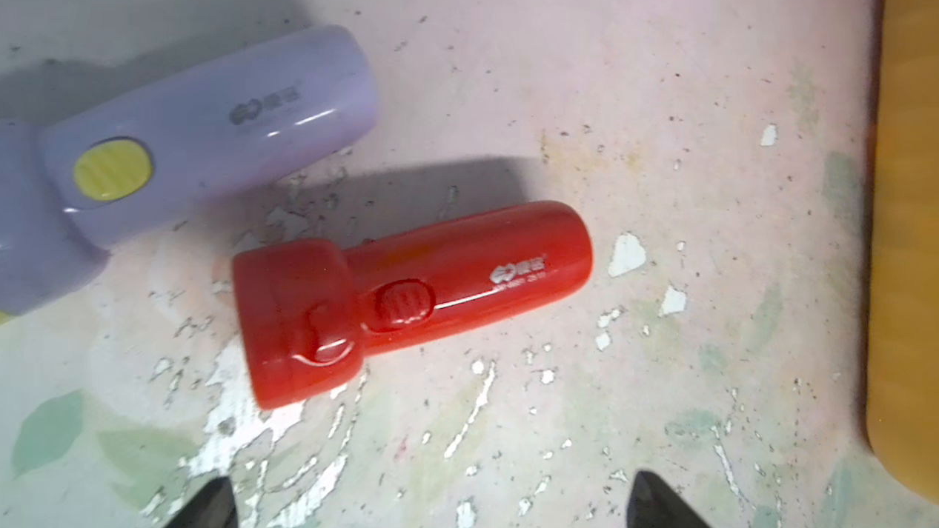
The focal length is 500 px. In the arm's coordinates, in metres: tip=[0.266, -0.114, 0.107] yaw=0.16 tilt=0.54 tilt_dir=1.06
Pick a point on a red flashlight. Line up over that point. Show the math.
Red flashlight: at (411, 295)
Spot straight below the gripper: (364, 369)
Offset right in the picture ≈ 0.015 m
Offset up in the picture ≈ 0.020 m
Picture right, in the arm's axes = (cos(yaw), sin(yaw)) = (cos(0.16), sin(0.16)) = (0.987, 0.159)
Picture up, in the arm's axes = (-sin(yaw), cos(yaw)) = (-0.159, 0.987)
Move = offset right · picture right + offset up · picture up = 0.015 · (0.987, 0.159) + 0.020 · (-0.159, 0.987) = (0.012, 0.022) m
New position = tip + move = (0.266, -0.114) + (0.012, 0.022) = (0.278, -0.092) m
Distance to move = √(0.012² + 0.022²) = 0.025 m
Lined up before the move (within 0.02 m)? 0.025 ≥ 0.02, so no
